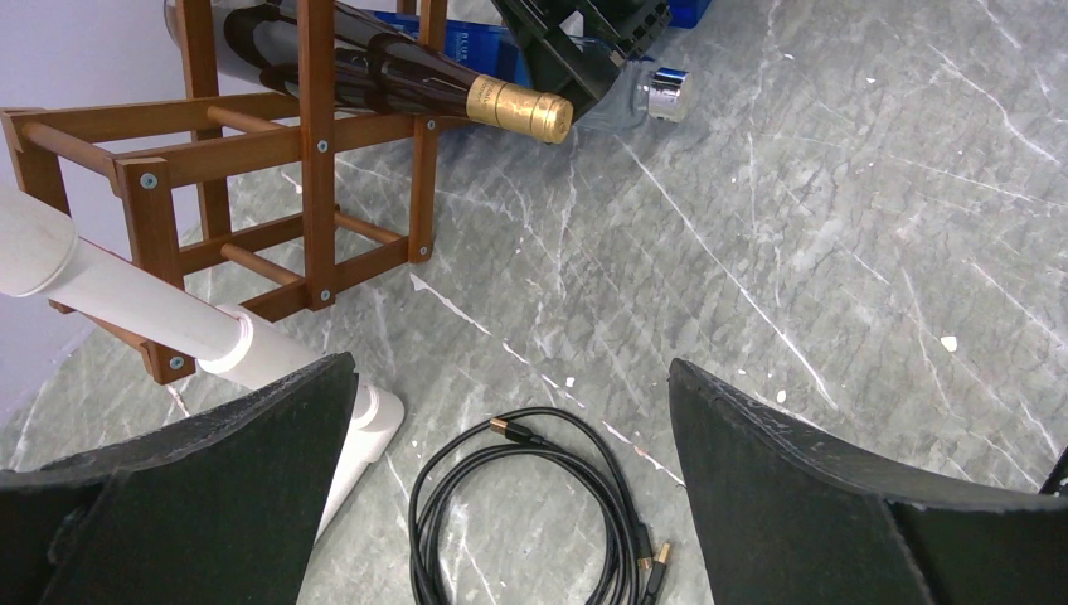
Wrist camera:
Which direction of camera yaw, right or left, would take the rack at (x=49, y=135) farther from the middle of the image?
Right
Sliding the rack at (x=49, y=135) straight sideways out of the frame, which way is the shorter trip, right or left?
Left
